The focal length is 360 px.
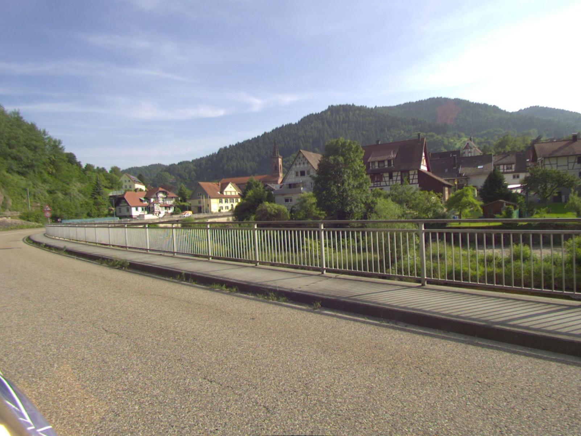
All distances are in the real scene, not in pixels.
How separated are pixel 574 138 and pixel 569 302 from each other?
164 feet

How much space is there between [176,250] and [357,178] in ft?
127

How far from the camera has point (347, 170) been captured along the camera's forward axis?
47579mm

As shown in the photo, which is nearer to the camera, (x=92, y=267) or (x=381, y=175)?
(x=92, y=267)

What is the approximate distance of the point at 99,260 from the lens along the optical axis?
14.7 metres

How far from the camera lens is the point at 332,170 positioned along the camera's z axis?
50.4m

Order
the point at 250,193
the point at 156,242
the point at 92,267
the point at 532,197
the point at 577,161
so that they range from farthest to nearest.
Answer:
the point at 250,193 → the point at 577,161 → the point at 532,197 → the point at 156,242 → the point at 92,267

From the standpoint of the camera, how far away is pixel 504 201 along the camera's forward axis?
174ft

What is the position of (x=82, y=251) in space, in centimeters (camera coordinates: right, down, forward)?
(-1050, 162, 1874)

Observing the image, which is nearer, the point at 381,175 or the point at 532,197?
the point at 532,197

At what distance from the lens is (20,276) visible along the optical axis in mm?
11347

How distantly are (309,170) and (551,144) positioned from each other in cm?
4392

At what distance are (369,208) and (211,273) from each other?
4923 cm

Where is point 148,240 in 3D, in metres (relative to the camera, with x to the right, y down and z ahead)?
(-5.79, 0.89, 14.99)

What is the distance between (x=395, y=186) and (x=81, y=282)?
4949 cm

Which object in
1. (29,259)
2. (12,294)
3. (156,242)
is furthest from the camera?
(29,259)

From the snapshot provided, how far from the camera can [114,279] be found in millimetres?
10323

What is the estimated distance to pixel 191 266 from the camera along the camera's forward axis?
10974mm

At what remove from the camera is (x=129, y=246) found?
650 inches

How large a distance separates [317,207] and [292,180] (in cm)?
2818

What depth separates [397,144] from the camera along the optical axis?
69245 millimetres

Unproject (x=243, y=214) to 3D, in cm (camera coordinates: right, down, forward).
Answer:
(-949, -75, 7437)

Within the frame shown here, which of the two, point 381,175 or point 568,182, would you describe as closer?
point 568,182
